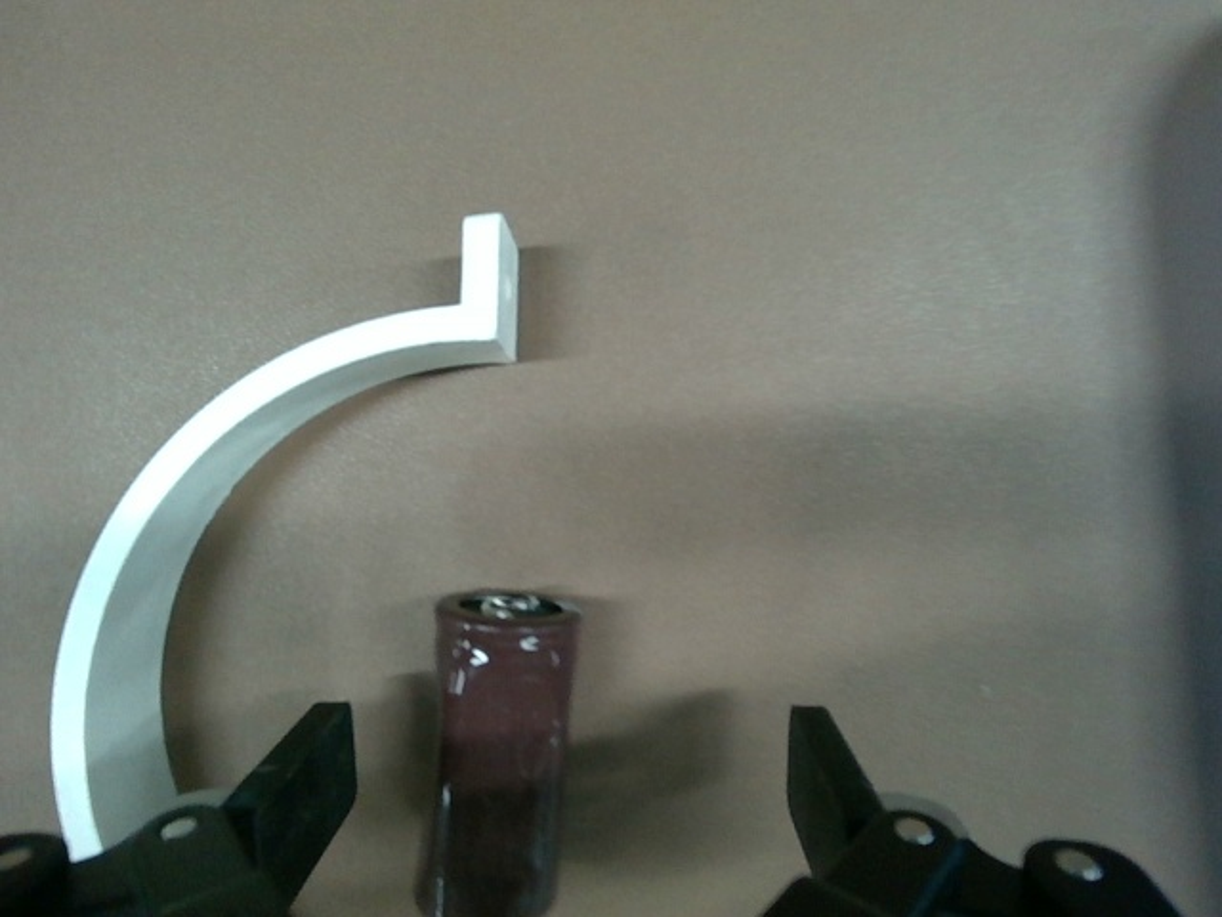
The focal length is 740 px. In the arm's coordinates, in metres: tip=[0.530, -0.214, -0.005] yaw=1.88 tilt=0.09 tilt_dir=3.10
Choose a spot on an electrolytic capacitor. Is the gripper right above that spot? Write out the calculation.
Electrolytic capacitor: pixel (503, 746)
Where the gripper would land: (570, 746)
Error right in the picture ≈ -0.012 m
Error up in the picture ≈ 0.009 m
Picture right, in the arm's axes = (cos(yaw), sin(yaw)) = (cos(1.88), sin(1.88)) = (-0.304, 0.953)
Picture up, in the arm's axes = (-sin(yaw), cos(yaw)) = (-0.953, -0.304)
Move = error right × picture right + error up × picture up = -0.012 × (-0.304, 0.953) + 0.009 × (-0.953, -0.304) = (-0.005, -0.014) m
Goal = tip + move = (0.530, -0.214) + (-0.005, -0.014) = (0.525, -0.228) m
Length of the move = √((-0.005)² + (-0.014)²) = 0.015 m
Lined up (within 0.02 m)? 0.015 < 0.02, so yes
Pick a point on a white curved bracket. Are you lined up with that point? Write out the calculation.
White curved bracket: pixel (210, 497)
Where the gripper would land: (570, 746)
Error right in the picture ≈ -0.074 m
Error up in the picture ≈ 0.057 m
Picture right, in the arm's axes = (cos(yaw), sin(yaw)) = (cos(1.88), sin(1.88)) = (-0.304, 0.953)
Picture up, in the arm's axes = (-sin(yaw), cos(yaw)) = (-0.953, -0.304)
Move = error right × picture right + error up × picture up = -0.074 × (-0.304, 0.953) + 0.057 × (-0.953, -0.304) = (-0.032, -0.088) m
Goal = tip + move = (0.530, -0.214) + (-0.032, -0.088) = (0.498, -0.302) m
Length of the move = √((-0.032)² + (-0.088)²) = 0.094 m
Lined up (within 0.02 m)? 0.094 ≥ 0.02, so no
